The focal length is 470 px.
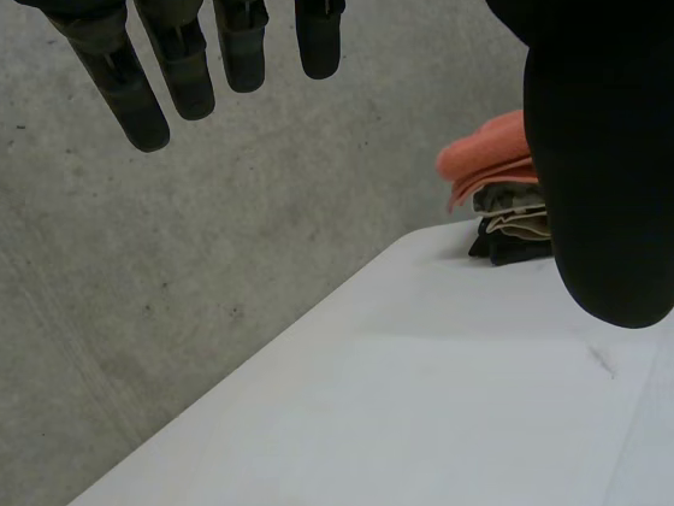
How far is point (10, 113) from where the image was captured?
1.857 feet

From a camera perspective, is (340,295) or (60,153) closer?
(60,153)

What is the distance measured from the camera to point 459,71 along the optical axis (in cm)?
123.1

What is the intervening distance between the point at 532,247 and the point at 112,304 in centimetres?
55.5

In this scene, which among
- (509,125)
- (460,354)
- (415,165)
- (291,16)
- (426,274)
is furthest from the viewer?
(415,165)

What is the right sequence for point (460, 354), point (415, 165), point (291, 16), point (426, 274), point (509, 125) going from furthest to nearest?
1. point (415, 165)
2. point (291, 16)
3. point (426, 274)
4. point (509, 125)
5. point (460, 354)

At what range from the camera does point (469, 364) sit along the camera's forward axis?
0.462 meters

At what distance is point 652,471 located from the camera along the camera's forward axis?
28.2 cm

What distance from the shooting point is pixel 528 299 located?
52.8cm

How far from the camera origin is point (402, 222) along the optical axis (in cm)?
102.2

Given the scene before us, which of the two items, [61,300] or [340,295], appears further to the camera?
[340,295]

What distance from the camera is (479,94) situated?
1.288 metres

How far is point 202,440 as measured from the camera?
55.8 centimetres

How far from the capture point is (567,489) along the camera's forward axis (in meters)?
0.294

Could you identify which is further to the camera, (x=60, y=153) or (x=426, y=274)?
(x=426, y=274)

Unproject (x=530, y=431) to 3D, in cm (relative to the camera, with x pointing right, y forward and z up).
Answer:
(14.4, 35.1, -13.3)

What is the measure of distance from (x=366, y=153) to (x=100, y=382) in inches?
25.05

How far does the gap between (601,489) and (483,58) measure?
4.173ft

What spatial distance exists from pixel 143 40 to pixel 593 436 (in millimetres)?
726

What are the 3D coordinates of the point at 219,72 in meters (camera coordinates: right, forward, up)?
(-0.190, 0.760, 0.292)

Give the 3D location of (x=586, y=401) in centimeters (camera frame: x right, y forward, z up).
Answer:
(18.8, 35.5, -11.2)

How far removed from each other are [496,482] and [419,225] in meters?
0.773

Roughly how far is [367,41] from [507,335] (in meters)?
0.761
